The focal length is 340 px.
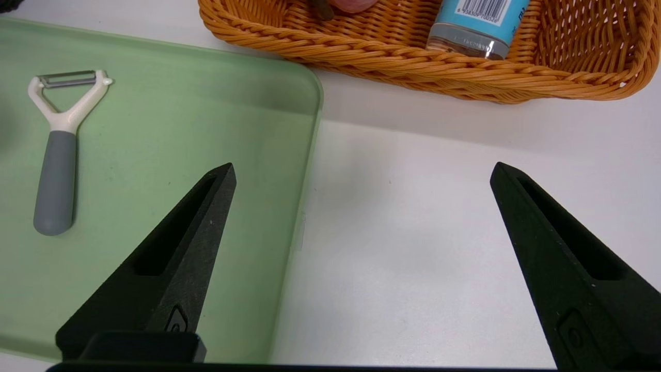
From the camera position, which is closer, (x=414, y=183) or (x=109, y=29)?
(x=414, y=183)

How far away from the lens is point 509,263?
26.6 centimetres

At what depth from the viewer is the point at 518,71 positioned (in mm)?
206

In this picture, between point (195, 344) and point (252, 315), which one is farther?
point (252, 315)

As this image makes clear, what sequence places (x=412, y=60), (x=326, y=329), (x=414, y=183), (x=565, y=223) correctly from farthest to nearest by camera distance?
(x=414, y=183) > (x=326, y=329) > (x=412, y=60) > (x=565, y=223)

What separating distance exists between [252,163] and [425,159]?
146mm

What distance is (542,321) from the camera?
87 millimetres

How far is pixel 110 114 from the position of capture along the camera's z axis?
11.60 inches

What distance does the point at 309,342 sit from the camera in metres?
0.26

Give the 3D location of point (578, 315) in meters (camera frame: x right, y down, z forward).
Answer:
(0.053, 0.028, 0.072)

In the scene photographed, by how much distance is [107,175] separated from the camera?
0.28 metres

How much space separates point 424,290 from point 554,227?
0.19m

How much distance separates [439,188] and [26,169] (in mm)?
353

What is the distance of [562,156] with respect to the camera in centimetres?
28.4

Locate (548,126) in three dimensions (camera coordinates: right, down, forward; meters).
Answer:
(0.187, -0.053, 0.289)

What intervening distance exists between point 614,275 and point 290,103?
0.851 ft

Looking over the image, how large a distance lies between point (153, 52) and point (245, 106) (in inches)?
4.08

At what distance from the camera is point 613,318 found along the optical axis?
6.3cm

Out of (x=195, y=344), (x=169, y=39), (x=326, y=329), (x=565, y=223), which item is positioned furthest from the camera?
(x=169, y=39)

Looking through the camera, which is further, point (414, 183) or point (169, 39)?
point (169, 39)

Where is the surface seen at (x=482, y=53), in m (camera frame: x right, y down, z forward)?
(0.103, -0.093, 0.230)

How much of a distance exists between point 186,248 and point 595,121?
34.5cm

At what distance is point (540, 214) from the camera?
9.0 centimetres
